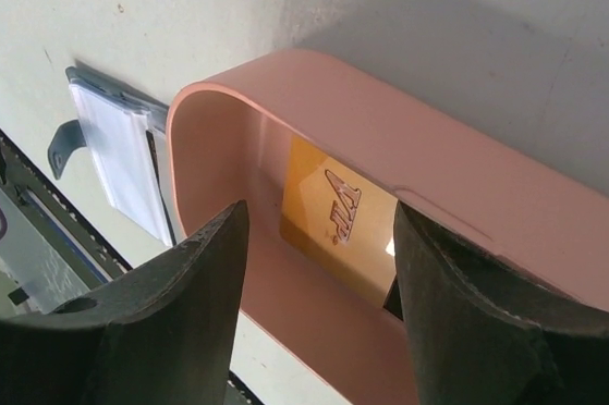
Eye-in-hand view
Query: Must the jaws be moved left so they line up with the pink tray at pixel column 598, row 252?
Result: no
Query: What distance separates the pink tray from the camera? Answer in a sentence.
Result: It's about 0.099 m away.
